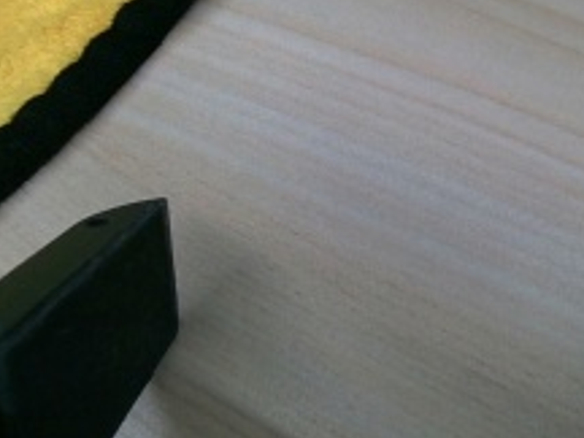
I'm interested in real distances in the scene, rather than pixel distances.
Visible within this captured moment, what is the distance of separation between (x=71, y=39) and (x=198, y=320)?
0.068 metres

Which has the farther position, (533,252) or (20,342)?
(533,252)

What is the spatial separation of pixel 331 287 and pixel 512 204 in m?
0.036

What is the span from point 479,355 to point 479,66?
59mm

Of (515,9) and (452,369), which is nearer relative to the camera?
(452,369)

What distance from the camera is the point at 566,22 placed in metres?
0.116

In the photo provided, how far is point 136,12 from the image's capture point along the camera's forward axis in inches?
5.09

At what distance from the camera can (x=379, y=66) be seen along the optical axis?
11.8cm

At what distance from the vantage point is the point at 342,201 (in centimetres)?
10.7

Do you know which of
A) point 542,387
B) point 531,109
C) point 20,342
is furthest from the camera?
point 531,109

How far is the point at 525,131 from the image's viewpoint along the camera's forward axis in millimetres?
107

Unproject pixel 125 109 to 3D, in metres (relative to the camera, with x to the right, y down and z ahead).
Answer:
(-0.032, -0.022, 0.122)

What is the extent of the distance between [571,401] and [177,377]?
0.062m

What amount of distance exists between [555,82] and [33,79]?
0.344 feet

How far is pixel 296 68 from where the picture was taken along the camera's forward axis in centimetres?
12.0

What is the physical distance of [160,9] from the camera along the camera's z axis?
5.11 inches

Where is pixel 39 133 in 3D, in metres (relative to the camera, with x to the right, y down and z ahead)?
(-0.047, -0.017, 0.120)

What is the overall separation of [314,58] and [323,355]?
6.1 cm

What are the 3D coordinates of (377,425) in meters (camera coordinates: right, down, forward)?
(0.013, 0.031, 0.090)

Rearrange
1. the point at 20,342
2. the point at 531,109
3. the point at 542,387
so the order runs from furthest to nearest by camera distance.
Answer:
the point at 531,109, the point at 542,387, the point at 20,342

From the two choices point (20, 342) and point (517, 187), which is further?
point (517, 187)

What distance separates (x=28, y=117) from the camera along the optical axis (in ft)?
0.395

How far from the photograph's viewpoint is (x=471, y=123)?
0.109 meters
